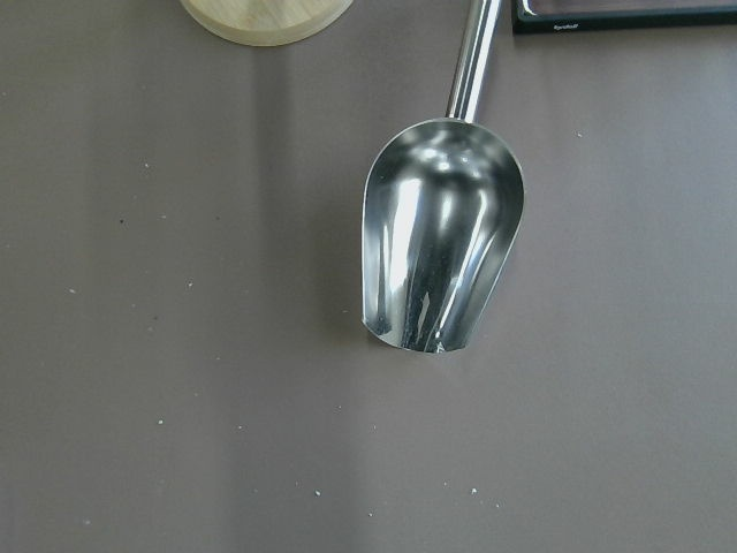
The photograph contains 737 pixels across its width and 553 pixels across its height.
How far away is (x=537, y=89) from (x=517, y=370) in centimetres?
19.2

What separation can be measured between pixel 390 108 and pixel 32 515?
377mm

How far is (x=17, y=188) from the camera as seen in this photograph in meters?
0.386

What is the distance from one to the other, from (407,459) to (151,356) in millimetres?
189

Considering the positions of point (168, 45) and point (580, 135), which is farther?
point (168, 45)

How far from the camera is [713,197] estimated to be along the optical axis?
0.354m

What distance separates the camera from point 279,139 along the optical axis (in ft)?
1.233

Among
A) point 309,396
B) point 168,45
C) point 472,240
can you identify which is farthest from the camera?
point 168,45

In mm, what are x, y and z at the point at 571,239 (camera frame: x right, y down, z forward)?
(135, -24, 358)

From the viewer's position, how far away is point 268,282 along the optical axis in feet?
1.210

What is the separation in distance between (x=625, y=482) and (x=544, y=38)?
0.302m

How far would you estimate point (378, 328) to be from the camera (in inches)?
13.51

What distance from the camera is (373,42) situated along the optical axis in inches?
14.84

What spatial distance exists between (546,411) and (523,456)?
0.033 metres

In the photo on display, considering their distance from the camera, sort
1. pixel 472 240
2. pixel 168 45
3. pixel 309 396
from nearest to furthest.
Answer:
pixel 472 240, pixel 309 396, pixel 168 45

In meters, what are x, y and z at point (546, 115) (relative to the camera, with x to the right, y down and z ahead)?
(0.121, -0.109, 0.365)

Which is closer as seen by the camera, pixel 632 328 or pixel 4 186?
pixel 632 328

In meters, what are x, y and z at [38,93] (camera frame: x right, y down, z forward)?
(-0.244, -0.133, 0.390)

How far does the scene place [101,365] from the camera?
1.221 feet

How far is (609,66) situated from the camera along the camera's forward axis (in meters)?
0.364

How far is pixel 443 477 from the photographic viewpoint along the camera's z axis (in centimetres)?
35.2

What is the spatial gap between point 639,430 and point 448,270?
0.163m
